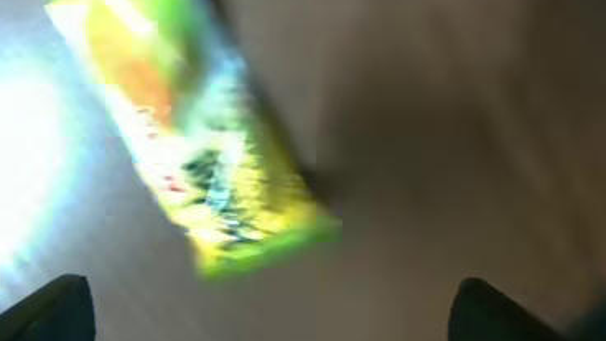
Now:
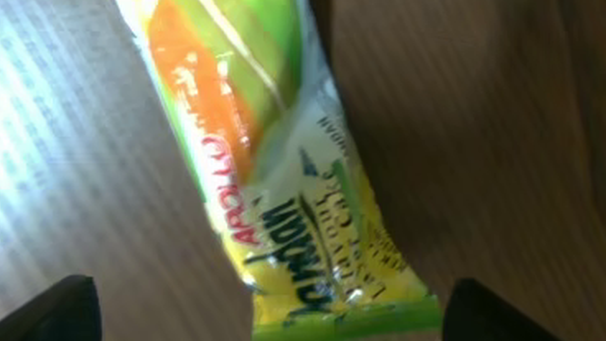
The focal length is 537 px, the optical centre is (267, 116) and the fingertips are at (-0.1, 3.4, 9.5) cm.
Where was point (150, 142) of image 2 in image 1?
[92, 124]
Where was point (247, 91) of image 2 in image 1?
[160, 69]
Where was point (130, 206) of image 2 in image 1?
[87, 180]
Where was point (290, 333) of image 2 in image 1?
[229, 267]
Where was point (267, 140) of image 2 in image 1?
[180, 106]
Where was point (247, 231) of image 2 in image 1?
[176, 182]
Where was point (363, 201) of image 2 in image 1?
[270, 149]
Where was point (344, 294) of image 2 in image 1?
[264, 224]
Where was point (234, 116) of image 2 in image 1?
[152, 89]
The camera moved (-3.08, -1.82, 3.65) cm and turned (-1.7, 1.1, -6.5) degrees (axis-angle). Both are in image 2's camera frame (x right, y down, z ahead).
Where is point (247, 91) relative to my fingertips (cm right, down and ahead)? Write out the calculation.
Match in image 1: (160, 69)
Lens distortion: small
With the camera's turn undone = (160, 69) rotated by (1.7, -1.1, 6.5) degrees = (156, 40)
Disparity in x = 156 − 247 = -91 px
Pixels from centre = 156 − 267 = -111 px
Depth = (focal length × move right − pixels from centre × move ahead) / disparity = (537 × (-3.08) − (-111) × 3.65) / (-91) = (-1653.96 − (-405.15)) / (-91) = -1248.81 / (-91) = 13.7 cm
Right of the camera = (x − centre x) × depth / focal length = (247 − 267) × 13.7 / 537 = -0.5 cm
Down from the camera = (y − centre y) × depth / focal length = (91 − 116) × 13.7 / 537 = -0.6 cm
Offset = (right, down, depth) − fingertips = (-0.5, -0.6, 13.7) − (-0.1, 3.4, 9.5) = (-0.4, -4.0, 4.2) cm
Would the fingertips close on that exact spot? no
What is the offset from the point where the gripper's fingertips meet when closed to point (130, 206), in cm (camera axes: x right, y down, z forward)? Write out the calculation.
Match in image 1: (87, 180)
Lens distortion: small
With the camera's turn undone = (87, 180) rotated by (1.7, -1.1, 6.5) degrees = (71, 143)
Disparity in y = 143 − 206 = -63 px
Pixels from centre = 143 − 116 = 27 px
Depth = (focal length × move down − pixels from centre × move ahead) / disparity = (537 × (-1.82) − 27 × 3.65) / (-63) = (-977.34 − 98.55) / (-63) = -1075.89 / (-63) = 17.1 cm
Right of the camera = (x − centre x) × depth / focal length = (130 − 267) × 17.1 / 537 = -4.4 cm
Down from the camera = (y − centre y) × depth / focal length = (206 − 116) × 17.1 / 537 = 2.9 cm
Offset = (right, down, depth) − fingertips = (-4.4, 2.9, 17.1) − (-0.1, 3.4, 9.5) = (-4.3, -0.5, 7.6) cm
Would the fingertips close on that exact spot? no
